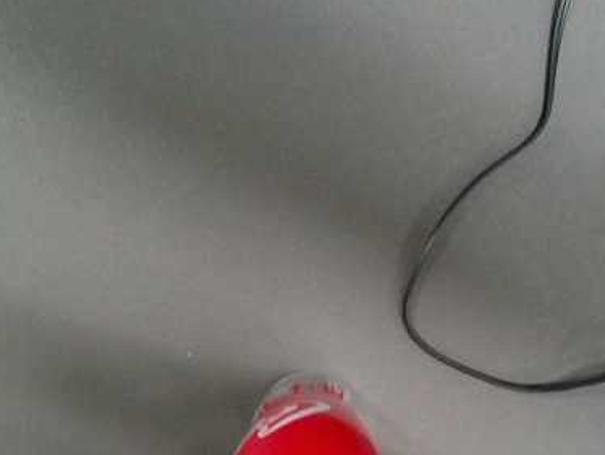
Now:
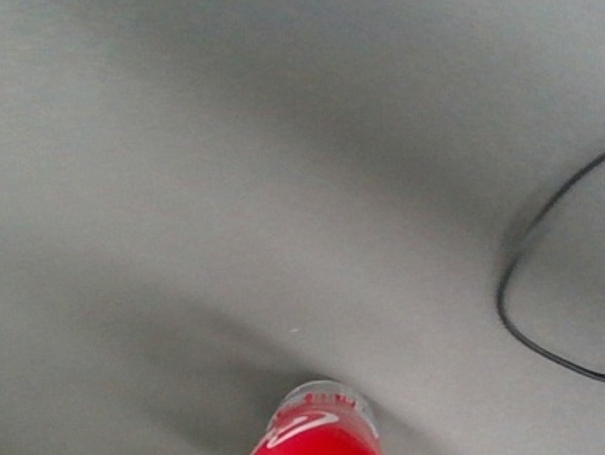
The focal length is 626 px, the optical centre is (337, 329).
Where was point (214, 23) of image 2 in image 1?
[90, 34]
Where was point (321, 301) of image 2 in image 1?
[217, 322]
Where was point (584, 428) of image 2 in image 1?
[499, 439]
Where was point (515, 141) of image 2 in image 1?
[409, 149]
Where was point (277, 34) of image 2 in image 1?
[158, 45]
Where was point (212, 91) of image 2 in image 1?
[91, 105]
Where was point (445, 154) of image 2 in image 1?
[339, 164]
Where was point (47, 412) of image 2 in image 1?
out of view
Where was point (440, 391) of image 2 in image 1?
hidden
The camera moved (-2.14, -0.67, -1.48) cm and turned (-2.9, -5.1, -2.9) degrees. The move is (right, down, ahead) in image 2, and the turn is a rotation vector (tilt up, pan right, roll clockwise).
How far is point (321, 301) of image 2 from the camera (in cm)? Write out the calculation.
In image 1: (217, 322)
Lens distortion: small
Corrected for the turn = (217, 322) rotated by (2.9, 5.1, 2.9) degrees = (275, 286)
Shift in x = 275 − 321 = -46 px
Pixels from centre = 275 − 337 = -62 px
Depth = (focal length × move right − pixels from centre × move ahead) ÷ shift = (626 × (-2.14) − (-62) × (-1.48)) ÷ (-46) = (-1339.64 − 91.76) ÷ (-46) = -1431.4 ÷ (-46) = 31.1 cm
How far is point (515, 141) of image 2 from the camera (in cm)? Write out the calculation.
In image 1: (409, 149)
Lens distortion: small
Corrected for the turn = (409, 149) rotated by (2.9, 5.1, 2.9) degrees = (478, 117)
Shift in x = 478 − 515 = -37 px
Pixels from centre = 478 − 337 = 141 px
Depth = (focal length × move right − pixels from centre × move ahead) ÷ shift = (626 × (-2.14) − 141 × (-1.48)) ÷ (-37) = (-1339.64 − (-208.68)) ÷ (-37) = -1130.96 ÷ (-37) = 30.6 cm
